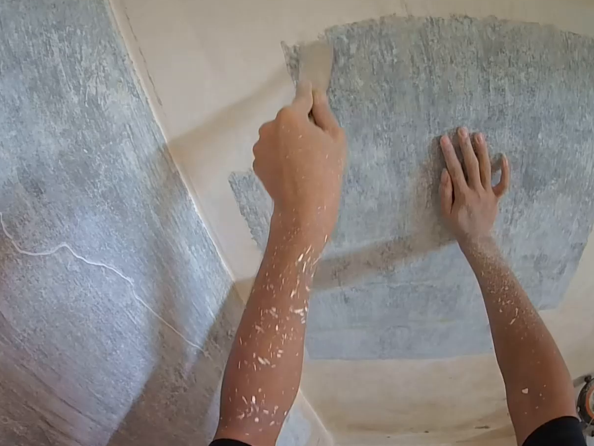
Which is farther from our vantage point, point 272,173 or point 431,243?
point 431,243

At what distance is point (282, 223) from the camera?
25.6 cm

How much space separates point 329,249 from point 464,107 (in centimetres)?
32.1

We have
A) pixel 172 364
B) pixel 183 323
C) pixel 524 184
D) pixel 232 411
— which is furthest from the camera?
pixel 183 323

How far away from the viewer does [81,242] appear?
0.294m

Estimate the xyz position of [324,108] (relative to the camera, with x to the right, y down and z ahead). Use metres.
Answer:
(0.026, -0.113, 0.283)

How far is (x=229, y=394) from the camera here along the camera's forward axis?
261 millimetres

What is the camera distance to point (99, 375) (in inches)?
11.23

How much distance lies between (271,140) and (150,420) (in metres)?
0.417

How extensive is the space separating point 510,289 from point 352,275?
29.5 centimetres

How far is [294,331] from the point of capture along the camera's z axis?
26.3 cm

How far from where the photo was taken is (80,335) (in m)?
0.271

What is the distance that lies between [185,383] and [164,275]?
0.188 m

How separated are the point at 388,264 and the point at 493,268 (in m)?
0.201

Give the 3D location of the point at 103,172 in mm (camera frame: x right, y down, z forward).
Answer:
(-249, -72, 333)

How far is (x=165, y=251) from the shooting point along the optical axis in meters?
0.438

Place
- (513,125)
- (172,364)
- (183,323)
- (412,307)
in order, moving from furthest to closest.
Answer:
1. (412,307)
2. (183,323)
3. (172,364)
4. (513,125)

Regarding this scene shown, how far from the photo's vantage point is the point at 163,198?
1.443 feet

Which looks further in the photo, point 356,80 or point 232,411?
point 356,80

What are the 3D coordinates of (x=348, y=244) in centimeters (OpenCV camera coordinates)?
(8.6, 3.5, 50.6)

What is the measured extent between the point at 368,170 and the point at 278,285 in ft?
0.792

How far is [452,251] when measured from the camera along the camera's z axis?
1.523 ft

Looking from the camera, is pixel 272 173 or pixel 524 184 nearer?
pixel 272 173
